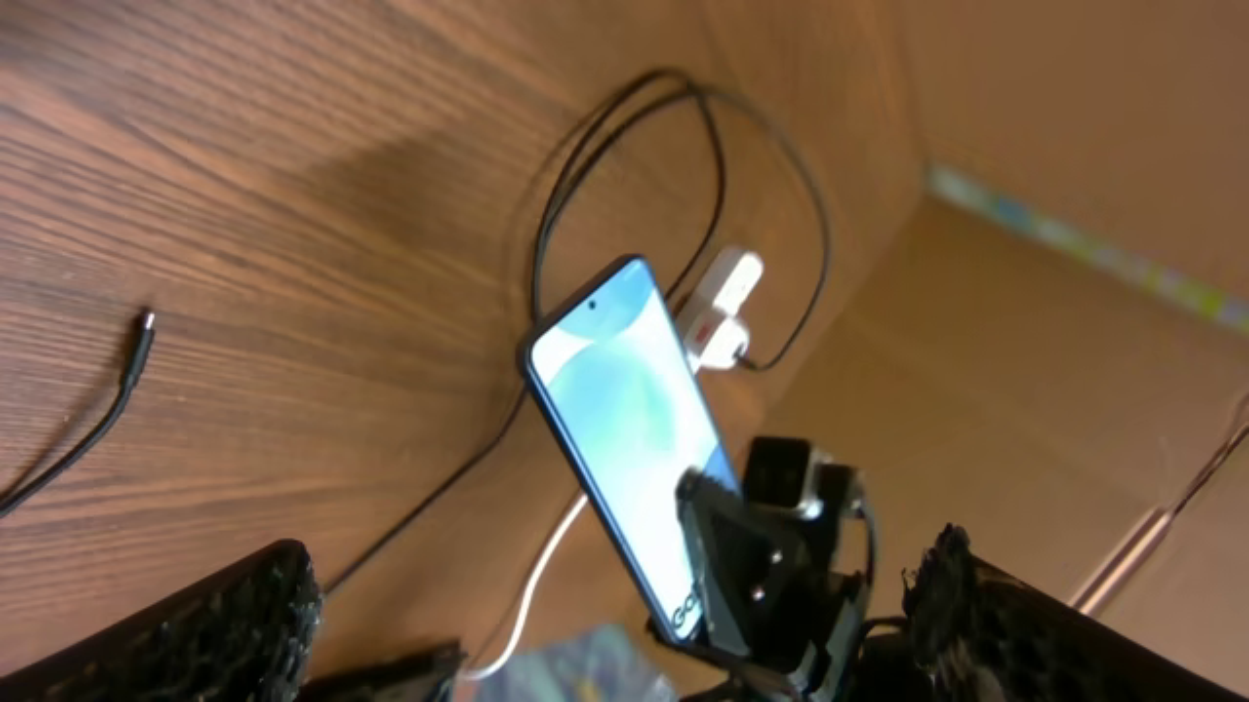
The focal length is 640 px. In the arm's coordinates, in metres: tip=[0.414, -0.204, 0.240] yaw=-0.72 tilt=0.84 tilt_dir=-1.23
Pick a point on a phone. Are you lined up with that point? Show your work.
Phone: pixel (605, 371)
Spot straight below the gripper: (119, 53)
Error right in the picture ≈ 0.080 m
Error up in the picture ≈ -0.094 m
Picture right, in the arm's axes = (cos(yaw), sin(yaw)) = (cos(-0.72), sin(-0.72)) = (0.752, -0.659)
Picture up, in the arm's axes = (-sin(yaw), cos(yaw)) = (0.659, 0.752)
Move = error right × picture right + error up × picture up = 0.080 × (0.752, -0.659) + (-0.094) × (0.659, 0.752) = (-0.002, -0.123) m
New position = tip + move = (0.414, -0.204) + (-0.002, -0.123) = (0.412, -0.327) m
Length of the move = √((-0.002)² + (-0.123)²) = 0.123 m
Lined up (within 0.02 m)? 0.123 ≥ 0.02, so no
